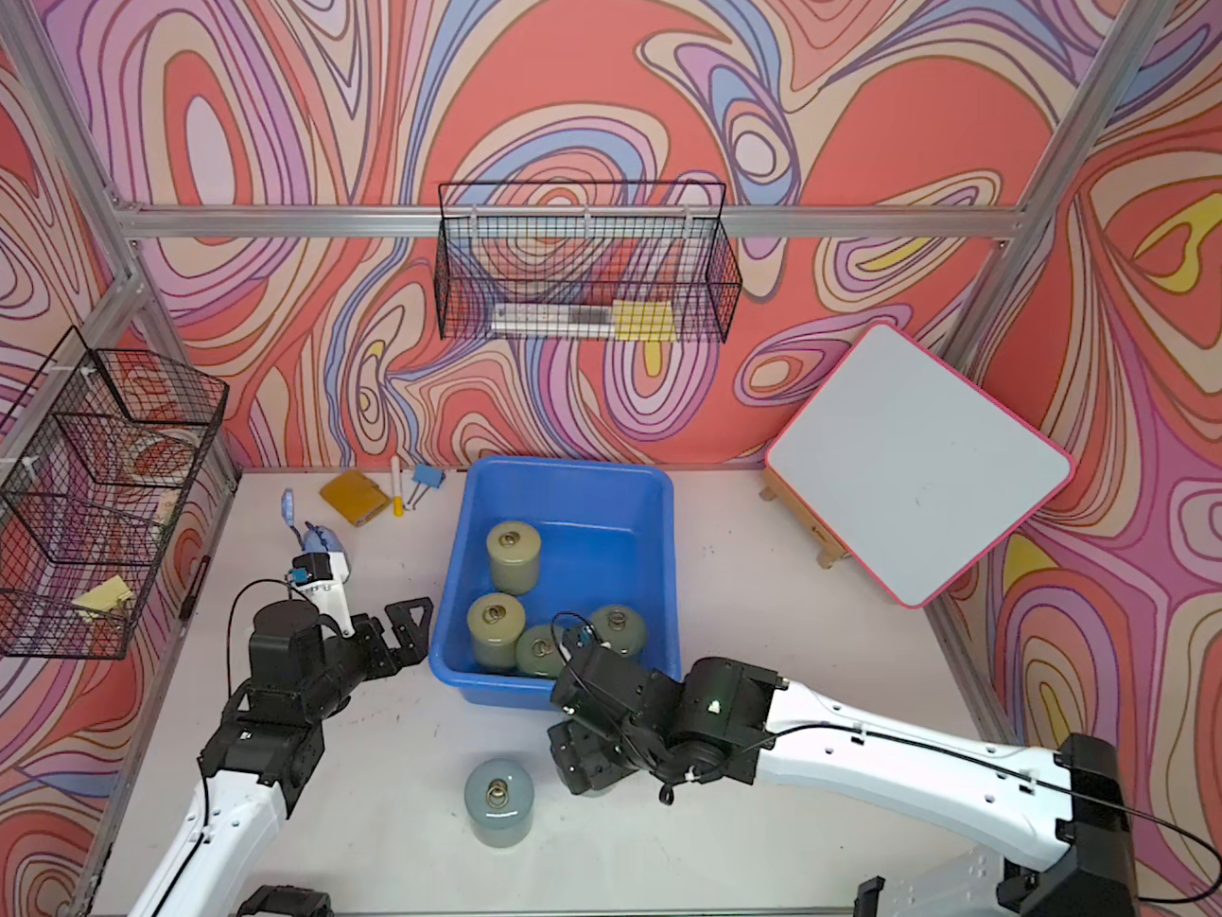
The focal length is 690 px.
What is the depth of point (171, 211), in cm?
90.1
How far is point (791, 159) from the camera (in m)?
0.89
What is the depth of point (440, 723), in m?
0.93
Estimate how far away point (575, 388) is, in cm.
114.6
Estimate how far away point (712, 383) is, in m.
1.14
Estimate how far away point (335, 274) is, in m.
0.99
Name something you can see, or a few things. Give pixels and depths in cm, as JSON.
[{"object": "yellow square pad", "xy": [354, 495], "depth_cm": 118.0}, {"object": "wooden easel stand", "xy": [776, 485], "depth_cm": 113.2}, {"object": "clear tube in basket", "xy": [556, 321], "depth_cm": 83.6}, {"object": "yellow sponge in basket", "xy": [114, 591], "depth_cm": 72.7}, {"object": "white board pink frame", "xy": [917, 484], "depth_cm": 97.8}, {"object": "blue binder clip", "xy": [425, 477], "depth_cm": 120.9}]
